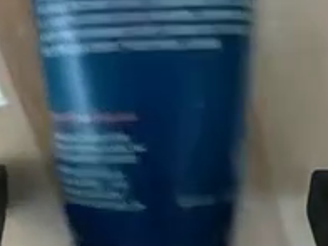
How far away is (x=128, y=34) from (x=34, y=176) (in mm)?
40

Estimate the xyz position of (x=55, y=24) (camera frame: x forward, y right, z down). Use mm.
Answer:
(84, -17, -16)

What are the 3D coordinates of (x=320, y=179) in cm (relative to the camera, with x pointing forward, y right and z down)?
(10.5, 2.9, 1.1)

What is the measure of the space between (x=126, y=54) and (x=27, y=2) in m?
0.03

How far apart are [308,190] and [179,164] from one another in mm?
42

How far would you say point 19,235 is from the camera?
0.360 feet

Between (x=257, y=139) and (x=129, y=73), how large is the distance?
3.9 cm

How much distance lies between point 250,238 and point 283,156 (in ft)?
0.06

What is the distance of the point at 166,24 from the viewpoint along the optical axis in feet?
0.27

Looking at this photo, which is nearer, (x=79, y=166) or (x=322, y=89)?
(x=79, y=166)

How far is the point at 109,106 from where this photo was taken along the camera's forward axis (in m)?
0.08

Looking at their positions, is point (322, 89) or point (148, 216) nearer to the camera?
point (148, 216)

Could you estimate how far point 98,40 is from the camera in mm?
83

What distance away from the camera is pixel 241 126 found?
0.09 metres

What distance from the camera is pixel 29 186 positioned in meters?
0.11

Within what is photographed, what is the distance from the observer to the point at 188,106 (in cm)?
8.4

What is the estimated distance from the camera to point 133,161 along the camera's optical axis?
8.3 centimetres

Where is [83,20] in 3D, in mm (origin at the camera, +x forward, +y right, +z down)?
(83, -13, -16)

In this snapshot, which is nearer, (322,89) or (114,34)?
(114,34)

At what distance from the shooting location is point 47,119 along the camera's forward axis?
10.3cm
